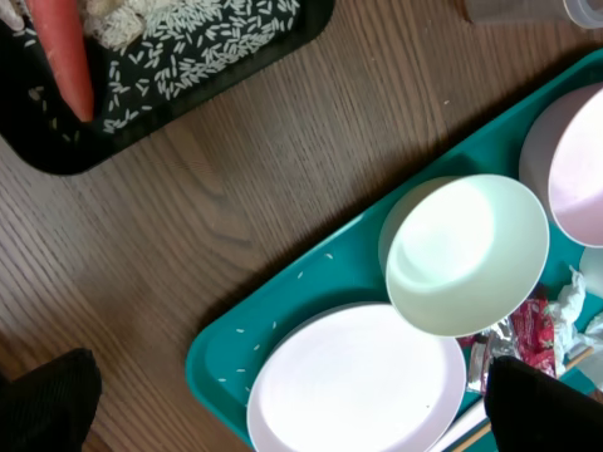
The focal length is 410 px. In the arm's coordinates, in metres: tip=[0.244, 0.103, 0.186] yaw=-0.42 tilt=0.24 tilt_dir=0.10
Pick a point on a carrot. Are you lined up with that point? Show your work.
Carrot: at (57, 19)
Going straight down, the gripper lands at: (233, 182)
Offset right in the picture ≈ -0.086 m
Offset up in the picture ≈ 0.093 m
Picture right, in the arm's axes = (cos(yaw), sin(yaw)) = (cos(-0.42), sin(-0.42)) = (0.913, -0.408)
Picture up, in the arm's axes = (-sin(yaw), cos(yaw)) = (0.408, 0.913)
Move = offset right · picture right + offset up · picture up = -0.086 · (0.913, -0.408) + 0.093 · (0.408, 0.913) = (-0.041, 0.120) m
Goal = tip + move = (0.244, 0.103) + (-0.041, 0.120) = (0.203, 0.223) m
Distance to move = √((-0.041)² + 0.120²) = 0.127 m
Lined up (within 0.02 m)? 0.127 ≥ 0.02, so no
